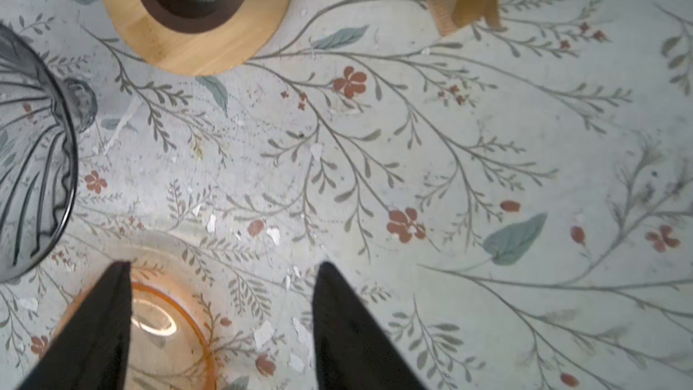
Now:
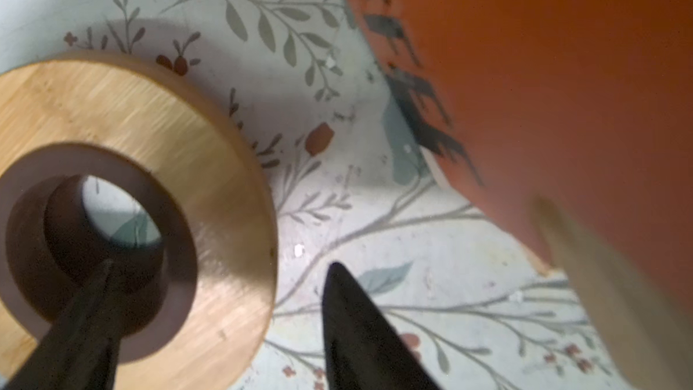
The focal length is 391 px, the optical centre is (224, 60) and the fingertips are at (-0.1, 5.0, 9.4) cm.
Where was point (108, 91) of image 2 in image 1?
out of view
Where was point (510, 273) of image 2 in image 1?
[424, 36]
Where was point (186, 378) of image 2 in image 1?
[229, 47]
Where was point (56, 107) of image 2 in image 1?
out of view
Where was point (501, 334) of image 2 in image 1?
[415, 76]
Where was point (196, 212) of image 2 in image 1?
out of view
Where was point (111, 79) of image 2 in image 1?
out of view
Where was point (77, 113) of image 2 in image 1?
out of view
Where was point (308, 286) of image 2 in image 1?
[305, 36]
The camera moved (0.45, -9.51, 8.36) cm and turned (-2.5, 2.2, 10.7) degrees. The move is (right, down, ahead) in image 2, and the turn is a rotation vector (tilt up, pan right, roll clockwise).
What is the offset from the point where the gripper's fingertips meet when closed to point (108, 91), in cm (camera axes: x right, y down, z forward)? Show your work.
In image 1: out of view, so can't triangulate
Depth ≈ 9.5 cm
Right of the camera = (x - centre x) × depth / focal length = (108 - 224) × 9.5 / 391 = -2.8 cm
Down from the camera = (y - centre y) × depth / focal length = (91 - 60) × 9.5 / 391 = 0.8 cm
Offset = (right, down, depth) - fingertips = (-2.8, 0.8, 9.5) - (-0.1, 5.0, 9.4) = (-2.7, -4.2, 0.1) cm
Would the fingertips close on that exact spot? no
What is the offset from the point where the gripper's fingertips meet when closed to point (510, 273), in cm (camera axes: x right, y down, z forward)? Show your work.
In image 1: (424, 36)
Lens distortion: small
With the camera's turn undone = (424, 36) rotated by (2.5, -2.2, -10.7) degrees = (397, -15)
Disparity in y = -15 - 273 = -288 px
Pixels from centre = -15 - 60 = -75 px
Depth = (focal length × move down - pixels from centre × move ahead) / disparity = (391 × (-9.51) - (-75) × 8.36) / (-288) = (-3718.41 - (-627)) / (-288) = -3091.41 / (-288) = 10.7 cm
Right of the camera ≈ 7.9 cm
Down from the camera ≈ 5.5 cm
Offset = (right, down, depth) - fingertips = (7.9, 5.5, 10.7) - (-0.1, 5.0, 9.4) = (8.0, 0.5, 1.3) cm
Would the fingertips close on that exact spot? no
